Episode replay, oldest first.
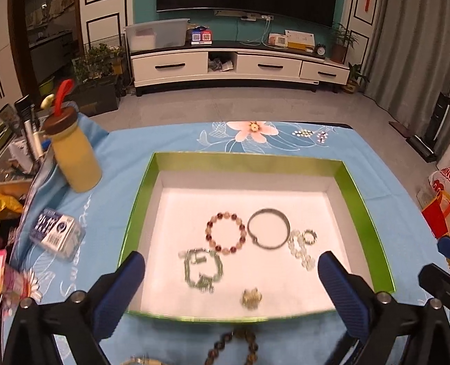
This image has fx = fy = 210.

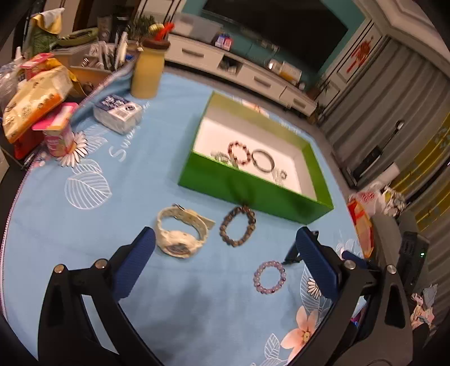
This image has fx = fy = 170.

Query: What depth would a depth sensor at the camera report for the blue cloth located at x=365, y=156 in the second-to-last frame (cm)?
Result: 43.1
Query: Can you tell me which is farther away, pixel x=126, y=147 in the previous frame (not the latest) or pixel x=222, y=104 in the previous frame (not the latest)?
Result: pixel x=222, y=104 in the previous frame (not the latest)
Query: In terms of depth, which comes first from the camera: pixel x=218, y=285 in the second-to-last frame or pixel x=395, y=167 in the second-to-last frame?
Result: pixel x=218, y=285 in the second-to-last frame
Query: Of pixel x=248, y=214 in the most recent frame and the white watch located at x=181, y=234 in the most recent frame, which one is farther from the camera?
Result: pixel x=248, y=214 in the most recent frame
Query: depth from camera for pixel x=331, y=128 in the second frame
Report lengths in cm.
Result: 235.9
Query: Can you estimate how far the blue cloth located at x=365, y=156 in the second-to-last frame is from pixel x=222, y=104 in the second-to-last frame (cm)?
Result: 127.6
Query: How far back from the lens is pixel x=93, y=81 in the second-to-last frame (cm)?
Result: 139.2
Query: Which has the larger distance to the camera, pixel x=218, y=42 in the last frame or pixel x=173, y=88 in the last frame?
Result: pixel x=218, y=42 in the last frame
